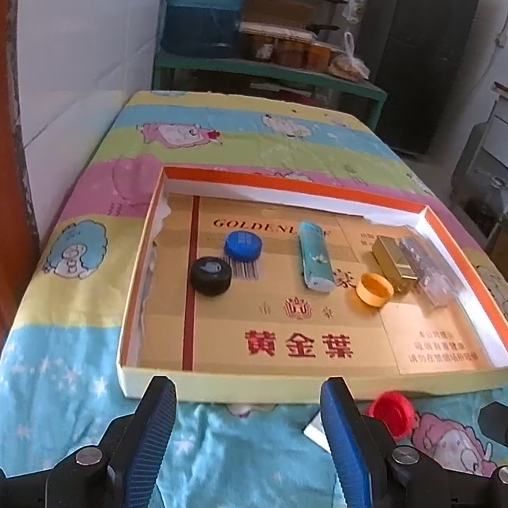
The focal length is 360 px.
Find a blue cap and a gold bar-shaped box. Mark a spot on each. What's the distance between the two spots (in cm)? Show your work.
Blue cap: at (243, 247), depth: about 28.7 cm
Gold bar-shaped box: at (386, 252), depth: about 31.8 cm
Offset across the image: about 13.2 cm
Depth offset = 31.8 - 28.7 = 3.1 cm
Total distance = sqrt(offset across the image^2 + depth offset^2) = sqrt(13.2^2 + 3.1^2) = 13.6 cm
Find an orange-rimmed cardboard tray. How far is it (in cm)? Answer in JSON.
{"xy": [265, 340], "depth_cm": 24.3}
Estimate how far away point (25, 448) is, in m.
0.158
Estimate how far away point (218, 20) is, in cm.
95.4
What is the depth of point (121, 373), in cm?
17.5
